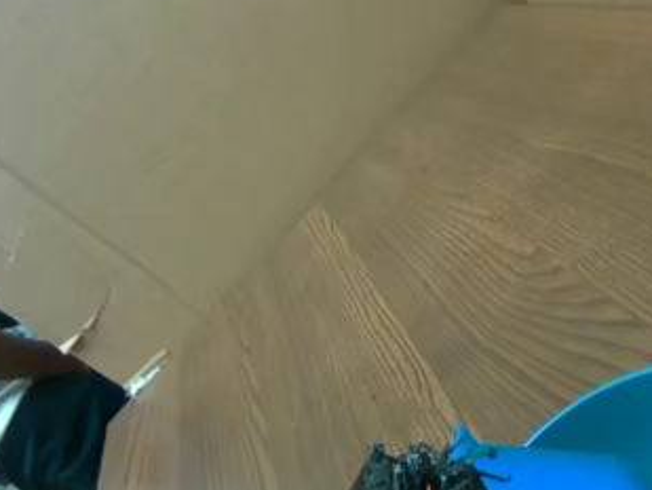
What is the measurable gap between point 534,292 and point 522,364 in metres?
0.062

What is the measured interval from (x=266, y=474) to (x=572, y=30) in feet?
1.807

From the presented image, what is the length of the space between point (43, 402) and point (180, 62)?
28.37 inches

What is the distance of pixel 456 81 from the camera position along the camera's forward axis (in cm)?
88.3

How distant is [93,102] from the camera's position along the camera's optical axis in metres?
0.916

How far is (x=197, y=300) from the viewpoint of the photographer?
102.5 cm

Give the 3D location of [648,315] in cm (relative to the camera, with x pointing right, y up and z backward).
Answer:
(19.2, -4.2, -38.4)

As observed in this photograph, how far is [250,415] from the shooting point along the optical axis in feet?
2.308

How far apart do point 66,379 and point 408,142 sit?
2.662 feet

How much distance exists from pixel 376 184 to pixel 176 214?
0.967 ft

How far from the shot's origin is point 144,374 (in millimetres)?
1047

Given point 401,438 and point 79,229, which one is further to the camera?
point 79,229

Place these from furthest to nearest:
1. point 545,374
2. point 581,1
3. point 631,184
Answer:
1. point 581,1
2. point 631,184
3. point 545,374

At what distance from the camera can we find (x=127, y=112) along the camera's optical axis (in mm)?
926

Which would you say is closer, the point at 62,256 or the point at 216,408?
the point at 216,408

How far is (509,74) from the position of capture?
2.510 feet

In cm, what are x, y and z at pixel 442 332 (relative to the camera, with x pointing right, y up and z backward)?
(9.3, -7.0, -53.9)

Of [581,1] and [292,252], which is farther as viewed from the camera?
[292,252]

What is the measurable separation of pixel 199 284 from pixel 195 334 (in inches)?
2.87

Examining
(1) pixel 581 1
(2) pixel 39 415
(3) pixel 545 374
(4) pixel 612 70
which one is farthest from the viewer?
(2) pixel 39 415

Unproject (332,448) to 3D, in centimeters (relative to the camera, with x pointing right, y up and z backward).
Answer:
(0.7, -16.3, -55.4)

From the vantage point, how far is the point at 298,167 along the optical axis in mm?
983

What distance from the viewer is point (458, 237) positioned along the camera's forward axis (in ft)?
2.019
